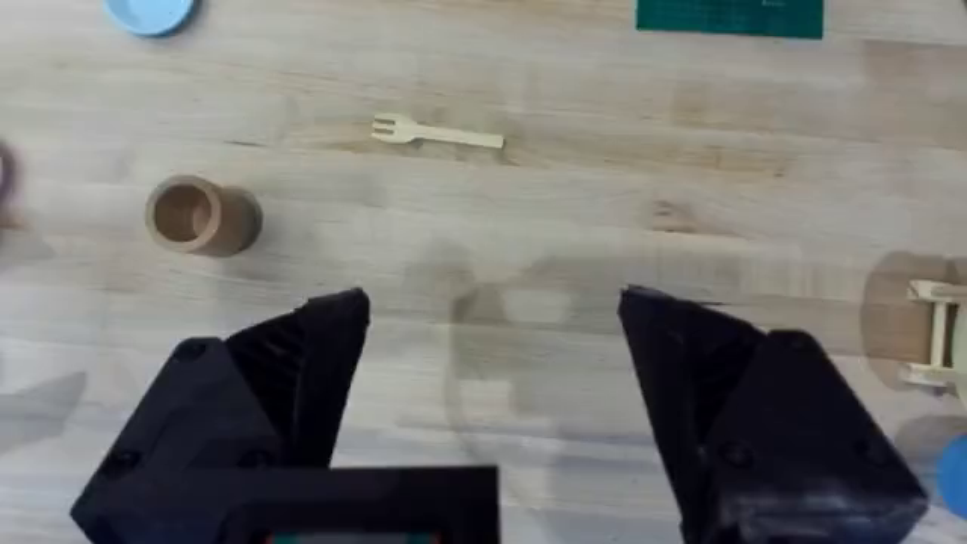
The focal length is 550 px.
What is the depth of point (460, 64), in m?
0.480
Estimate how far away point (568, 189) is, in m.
0.475
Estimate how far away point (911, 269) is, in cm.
47.5
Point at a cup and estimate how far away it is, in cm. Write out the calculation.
Location: (203, 215)
Edge pixels: (198, 254), (209, 181)
Span in pixels = √((209 − 198)² + (254 − 181)²) = 74 px
Real span ≈ 5.5 cm
Distance from the camera = focal length × real span / span in pixels = 550 × 5.5 / 74 = 40.9 cm
